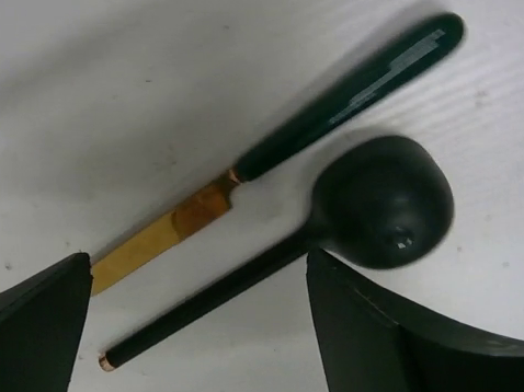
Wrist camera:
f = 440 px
Measuring x from the photo's centre, increasing to the left, is the green handle's horizontal error positive or negative? negative
Which side of the frame, left or right, is free of the green handle? left
